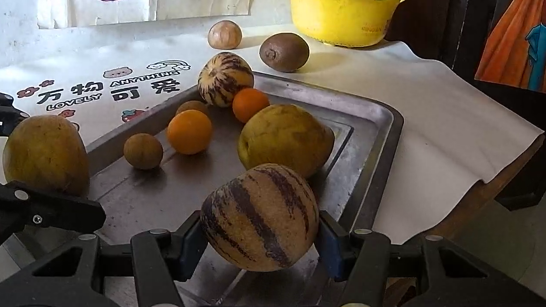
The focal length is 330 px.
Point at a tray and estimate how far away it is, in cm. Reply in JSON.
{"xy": [139, 201], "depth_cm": 20.0}
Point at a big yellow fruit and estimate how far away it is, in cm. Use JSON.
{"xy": [44, 154], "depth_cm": 13.7}
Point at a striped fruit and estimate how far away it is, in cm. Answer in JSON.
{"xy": [260, 221], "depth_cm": 11.3}
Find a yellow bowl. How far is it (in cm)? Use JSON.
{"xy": [326, 14], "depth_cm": 45.9}
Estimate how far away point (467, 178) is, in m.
0.223
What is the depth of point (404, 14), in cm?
56.8
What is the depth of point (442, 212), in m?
0.201
